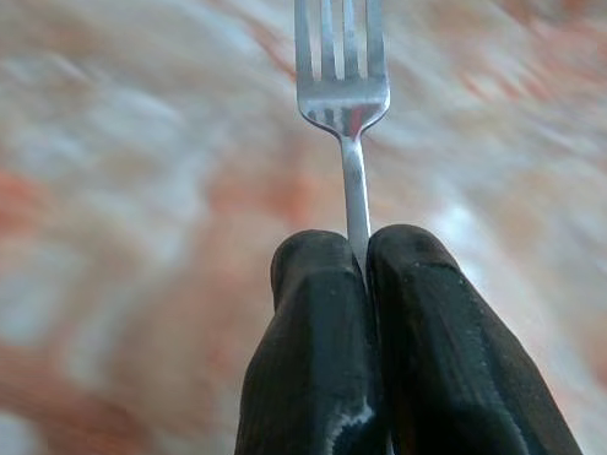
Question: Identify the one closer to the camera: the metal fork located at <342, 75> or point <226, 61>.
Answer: The metal fork located at <342, 75> is closest.

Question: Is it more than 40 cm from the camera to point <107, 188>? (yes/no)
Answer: No

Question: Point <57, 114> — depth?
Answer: Roughly 21.1 cm from the viewpoint.

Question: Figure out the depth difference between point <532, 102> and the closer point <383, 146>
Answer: Approximately 4.6 cm.

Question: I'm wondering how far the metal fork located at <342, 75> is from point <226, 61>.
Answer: About 14.0 cm, straight-line.

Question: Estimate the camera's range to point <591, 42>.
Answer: 33.3 cm or so.

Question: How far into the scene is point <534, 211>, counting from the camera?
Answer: I'd say 21.1 cm.

